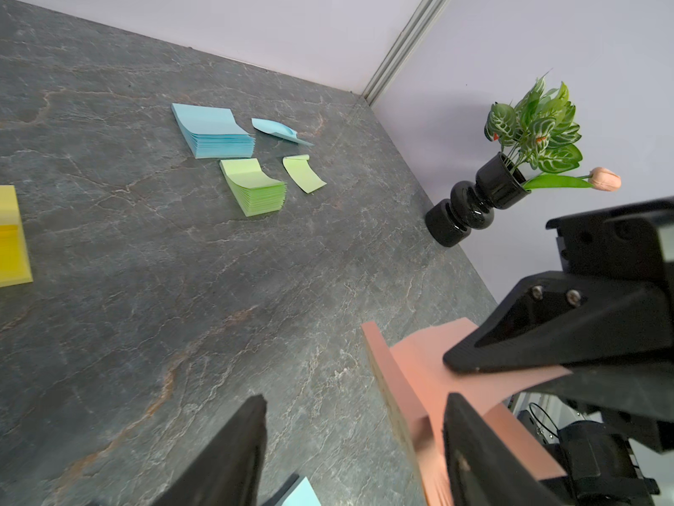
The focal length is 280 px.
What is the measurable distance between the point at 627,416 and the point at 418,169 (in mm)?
655

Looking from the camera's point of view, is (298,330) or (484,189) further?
(484,189)

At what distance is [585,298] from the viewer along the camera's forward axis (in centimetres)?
10.2

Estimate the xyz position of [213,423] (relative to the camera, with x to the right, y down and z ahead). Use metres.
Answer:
(-0.100, 0.129, 0.237)

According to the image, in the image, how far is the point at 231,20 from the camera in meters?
0.46

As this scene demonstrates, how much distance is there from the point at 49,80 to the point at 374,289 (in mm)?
425

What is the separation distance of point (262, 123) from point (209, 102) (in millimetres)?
75

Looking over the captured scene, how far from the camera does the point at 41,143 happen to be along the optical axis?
0.27 metres

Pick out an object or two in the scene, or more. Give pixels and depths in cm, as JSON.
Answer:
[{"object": "salmon page", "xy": [511, 377], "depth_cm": 9.9}]

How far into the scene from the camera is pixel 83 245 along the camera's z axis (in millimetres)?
249

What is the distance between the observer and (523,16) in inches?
20.70

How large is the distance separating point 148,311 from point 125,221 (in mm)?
87

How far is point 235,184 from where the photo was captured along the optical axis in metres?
0.35

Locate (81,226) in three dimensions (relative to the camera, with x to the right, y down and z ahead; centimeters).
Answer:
(-22.0, -2.2, 25.5)

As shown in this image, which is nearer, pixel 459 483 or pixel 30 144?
pixel 459 483

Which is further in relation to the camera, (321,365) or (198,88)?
(198,88)

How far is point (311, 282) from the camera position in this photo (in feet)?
1.18

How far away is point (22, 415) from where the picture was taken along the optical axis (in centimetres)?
18.8
